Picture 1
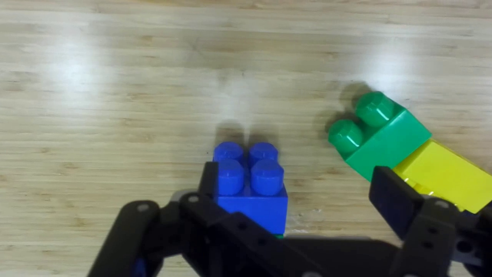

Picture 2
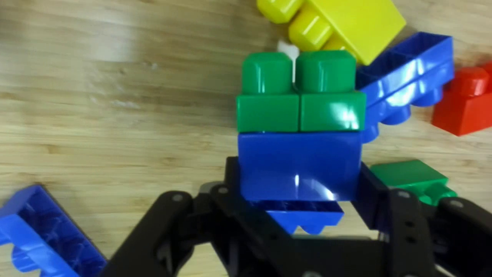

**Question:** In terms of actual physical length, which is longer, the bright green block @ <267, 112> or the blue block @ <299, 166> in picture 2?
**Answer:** blue block

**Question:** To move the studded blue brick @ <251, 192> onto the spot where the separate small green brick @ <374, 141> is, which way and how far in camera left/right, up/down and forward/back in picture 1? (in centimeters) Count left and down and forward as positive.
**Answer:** (-10.3, -4.1, 1.0)

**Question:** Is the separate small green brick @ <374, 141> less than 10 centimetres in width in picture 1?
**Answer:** yes

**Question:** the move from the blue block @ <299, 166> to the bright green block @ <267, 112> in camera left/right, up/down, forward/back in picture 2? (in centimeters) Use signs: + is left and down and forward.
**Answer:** (1.8, -2.8, -0.5)

